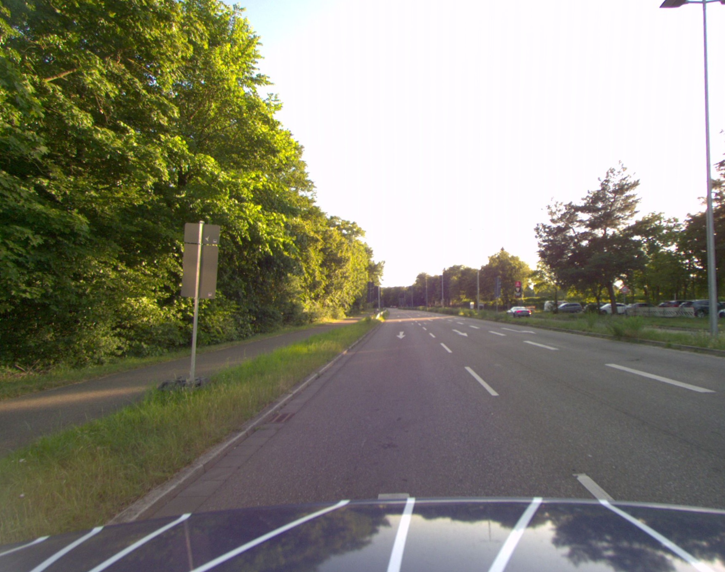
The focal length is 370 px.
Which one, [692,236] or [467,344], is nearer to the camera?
[467,344]

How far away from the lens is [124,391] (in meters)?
7.89

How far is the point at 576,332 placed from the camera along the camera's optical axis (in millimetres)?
16287

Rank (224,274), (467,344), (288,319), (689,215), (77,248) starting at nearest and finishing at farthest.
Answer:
1. (77,248)
2. (467,344)
3. (224,274)
4. (288,319)
5. (689,215)

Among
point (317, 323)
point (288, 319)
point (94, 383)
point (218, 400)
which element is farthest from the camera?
point (317, 323)

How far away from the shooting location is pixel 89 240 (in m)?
10.2

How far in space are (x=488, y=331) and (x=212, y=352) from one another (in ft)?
46.7

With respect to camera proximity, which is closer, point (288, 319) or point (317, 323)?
point (288, 319)

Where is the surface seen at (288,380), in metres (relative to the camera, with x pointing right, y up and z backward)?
(-1.41, -1.91, -7.70)

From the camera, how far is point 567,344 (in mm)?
12976

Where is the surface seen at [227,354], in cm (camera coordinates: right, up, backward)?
(-441, -235, -1322)

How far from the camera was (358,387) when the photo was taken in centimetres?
792

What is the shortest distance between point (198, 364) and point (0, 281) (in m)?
4.32

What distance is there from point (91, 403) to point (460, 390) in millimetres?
6525

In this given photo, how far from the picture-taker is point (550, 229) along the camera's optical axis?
119 ft

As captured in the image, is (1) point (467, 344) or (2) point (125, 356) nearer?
(2) point (125, 356)

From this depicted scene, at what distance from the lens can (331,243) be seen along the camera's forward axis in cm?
3752

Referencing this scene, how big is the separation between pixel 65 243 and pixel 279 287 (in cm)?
1592

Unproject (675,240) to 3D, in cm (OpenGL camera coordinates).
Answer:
(4212, 629, -4556)

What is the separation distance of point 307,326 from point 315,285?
11.2 feet

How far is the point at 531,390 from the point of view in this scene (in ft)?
21.7

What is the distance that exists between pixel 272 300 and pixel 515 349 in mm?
15436

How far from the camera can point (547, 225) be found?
36.3 m
